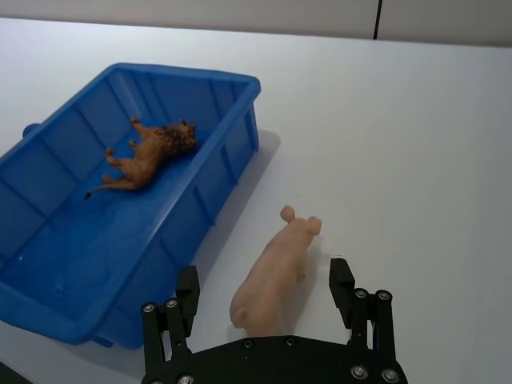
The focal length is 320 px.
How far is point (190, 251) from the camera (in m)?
0.247
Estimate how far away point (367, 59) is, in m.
0.398
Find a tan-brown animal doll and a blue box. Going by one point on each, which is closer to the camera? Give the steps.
Tan-brown animal doll: at (273, 279), depth ≈ 18.5 cm
Blue box: at (82, 263), depth ≈ 26.5 cm
Depths: 18.5 < 26.5
Closer: tan-brown animal doll
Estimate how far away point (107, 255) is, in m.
0.267
